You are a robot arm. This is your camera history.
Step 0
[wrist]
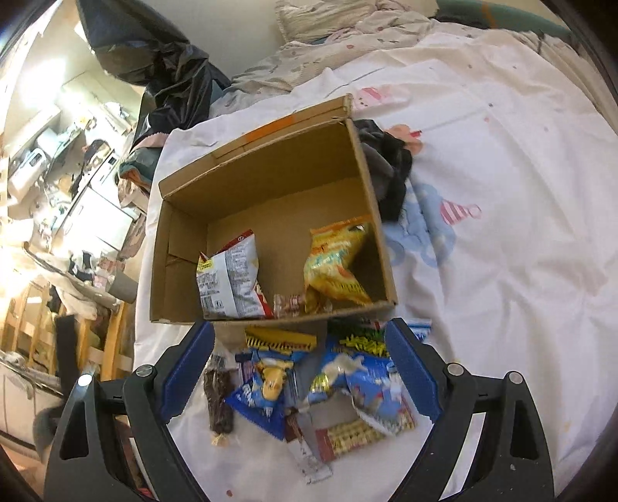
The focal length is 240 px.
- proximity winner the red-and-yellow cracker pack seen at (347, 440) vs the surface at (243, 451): red-and-yellow cracker pack seen at (347, 440)
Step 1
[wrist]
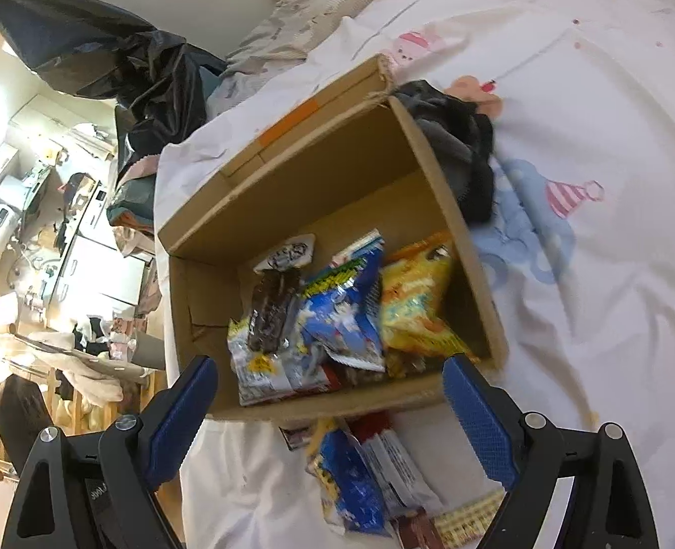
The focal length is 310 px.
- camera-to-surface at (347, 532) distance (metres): 0.211
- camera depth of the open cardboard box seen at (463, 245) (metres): 0.149
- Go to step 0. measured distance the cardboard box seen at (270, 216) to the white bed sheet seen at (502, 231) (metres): 0.304
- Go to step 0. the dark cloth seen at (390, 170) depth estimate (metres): 0.264
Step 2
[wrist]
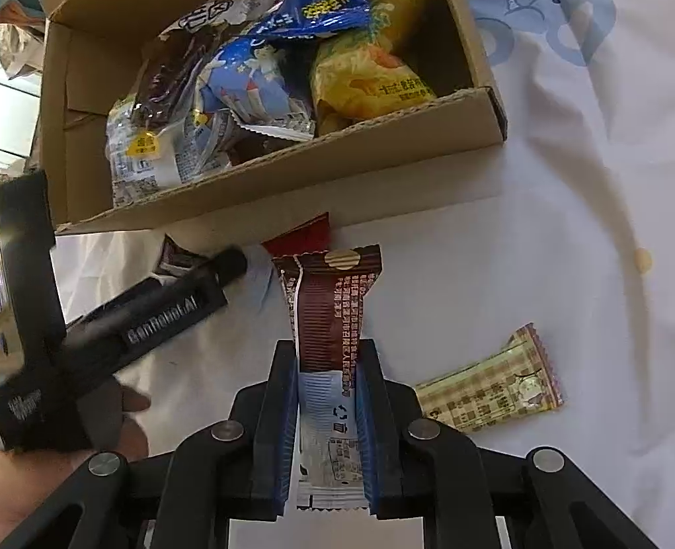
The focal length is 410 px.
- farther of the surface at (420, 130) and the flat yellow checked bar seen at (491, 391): flat yellow checked bar seen at (491, 391)
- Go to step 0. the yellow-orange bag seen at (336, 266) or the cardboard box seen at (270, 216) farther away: cardboard box
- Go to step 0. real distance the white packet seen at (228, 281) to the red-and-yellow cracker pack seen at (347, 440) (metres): 0.223
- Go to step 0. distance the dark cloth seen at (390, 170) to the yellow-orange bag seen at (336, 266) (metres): 0.150
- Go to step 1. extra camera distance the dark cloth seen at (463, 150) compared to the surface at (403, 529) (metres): 0.060
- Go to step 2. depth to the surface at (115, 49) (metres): 0.277
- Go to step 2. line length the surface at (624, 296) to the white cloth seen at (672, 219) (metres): 0.040
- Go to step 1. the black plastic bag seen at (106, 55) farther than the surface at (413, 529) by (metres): 0.425
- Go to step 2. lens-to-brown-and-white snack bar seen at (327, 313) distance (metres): 0.117
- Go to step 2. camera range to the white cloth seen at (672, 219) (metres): 0.128
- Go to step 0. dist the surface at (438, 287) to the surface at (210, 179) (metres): 0.295
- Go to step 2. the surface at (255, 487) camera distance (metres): 0.067
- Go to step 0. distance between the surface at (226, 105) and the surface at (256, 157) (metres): 0.781
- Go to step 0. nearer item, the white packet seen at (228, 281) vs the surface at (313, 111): white packet seen at (228, 281)
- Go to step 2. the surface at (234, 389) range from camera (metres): 0.243
